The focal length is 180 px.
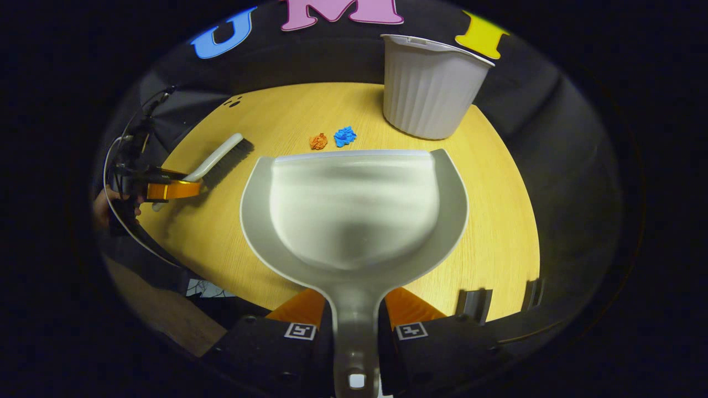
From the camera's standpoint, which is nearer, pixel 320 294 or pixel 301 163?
pixel 320 294

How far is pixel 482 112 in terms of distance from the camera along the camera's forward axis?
444 mm

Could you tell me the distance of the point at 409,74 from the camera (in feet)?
0.682

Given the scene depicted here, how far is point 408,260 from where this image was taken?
5.53 inches

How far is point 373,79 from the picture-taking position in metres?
0.480

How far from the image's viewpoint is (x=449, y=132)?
315mm

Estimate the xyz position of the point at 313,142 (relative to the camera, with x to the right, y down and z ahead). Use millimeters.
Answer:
(-80, -134, 320)

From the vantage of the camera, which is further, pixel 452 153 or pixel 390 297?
pixel 452 153

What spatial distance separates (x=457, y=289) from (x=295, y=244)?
22.8 cm

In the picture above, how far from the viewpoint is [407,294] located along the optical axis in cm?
10.9

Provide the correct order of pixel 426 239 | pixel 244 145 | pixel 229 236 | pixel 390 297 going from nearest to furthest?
pixel 390 297, pixel 426 239, pixel 229 236, pixel 244 145

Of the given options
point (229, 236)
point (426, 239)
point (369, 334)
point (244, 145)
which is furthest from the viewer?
point (244, 145)

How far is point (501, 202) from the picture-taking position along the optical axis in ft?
0.846

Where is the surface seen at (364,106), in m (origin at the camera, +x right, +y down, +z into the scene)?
(0.025, -0.297, 0.414)

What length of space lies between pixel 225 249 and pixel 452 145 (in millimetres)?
504

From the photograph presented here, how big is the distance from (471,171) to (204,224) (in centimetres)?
54.7

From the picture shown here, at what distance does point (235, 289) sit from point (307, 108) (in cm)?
51.2

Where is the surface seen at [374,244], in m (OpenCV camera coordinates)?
(0.018, 0.042, 0.157)

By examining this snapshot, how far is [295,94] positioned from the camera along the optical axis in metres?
0.483

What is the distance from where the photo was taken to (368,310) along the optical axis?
9.4cm

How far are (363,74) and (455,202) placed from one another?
1.976ft

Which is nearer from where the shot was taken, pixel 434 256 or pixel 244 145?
pixel 434 256

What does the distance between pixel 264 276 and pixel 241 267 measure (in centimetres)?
4.5
